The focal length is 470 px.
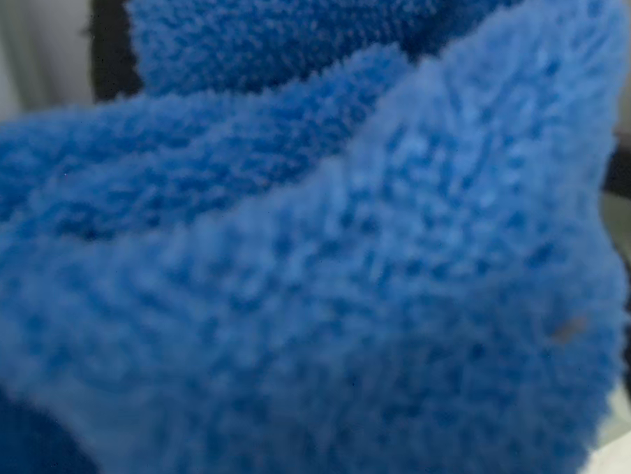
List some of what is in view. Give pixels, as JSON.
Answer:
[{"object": "bunched cloth", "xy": [318, 234]}]

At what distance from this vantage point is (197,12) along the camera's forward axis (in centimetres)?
7.5

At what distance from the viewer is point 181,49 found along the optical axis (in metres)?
0.077

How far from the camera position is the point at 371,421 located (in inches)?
2.24

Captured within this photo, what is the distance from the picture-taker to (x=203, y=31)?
0.248 ft

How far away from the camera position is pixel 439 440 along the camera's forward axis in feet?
0.187

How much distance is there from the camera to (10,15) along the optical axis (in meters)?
0.086

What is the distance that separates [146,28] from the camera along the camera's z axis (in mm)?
76

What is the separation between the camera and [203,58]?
77 millimetres
